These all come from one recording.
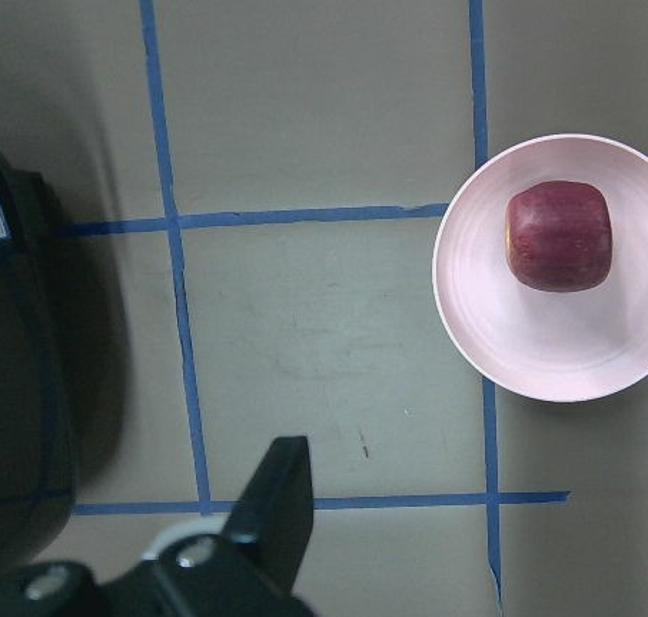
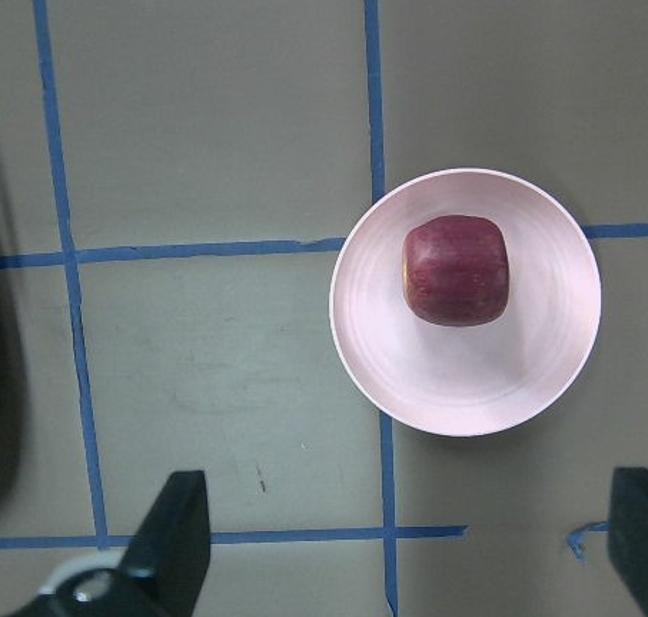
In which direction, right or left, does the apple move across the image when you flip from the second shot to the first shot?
right

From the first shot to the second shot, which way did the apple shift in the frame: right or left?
left

